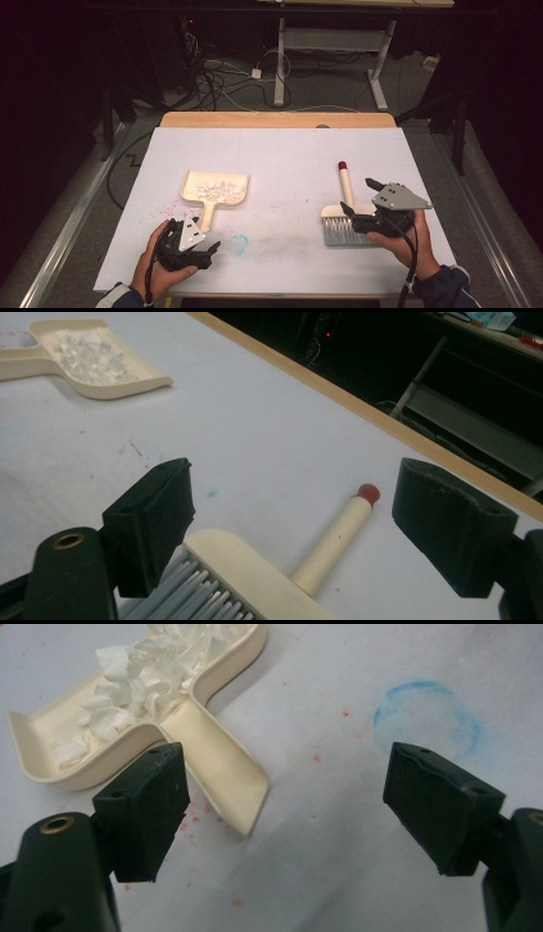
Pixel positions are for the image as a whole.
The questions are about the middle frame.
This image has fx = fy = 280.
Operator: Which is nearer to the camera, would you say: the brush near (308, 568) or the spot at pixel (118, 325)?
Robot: brush near (308, 568)
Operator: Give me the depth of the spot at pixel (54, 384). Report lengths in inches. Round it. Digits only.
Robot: 12
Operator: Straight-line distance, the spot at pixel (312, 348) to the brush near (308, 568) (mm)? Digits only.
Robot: 1873
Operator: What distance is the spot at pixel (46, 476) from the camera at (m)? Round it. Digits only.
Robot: 0.22
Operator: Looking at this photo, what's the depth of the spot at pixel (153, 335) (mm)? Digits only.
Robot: 442
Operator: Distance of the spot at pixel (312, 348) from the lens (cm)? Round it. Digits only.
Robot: 185
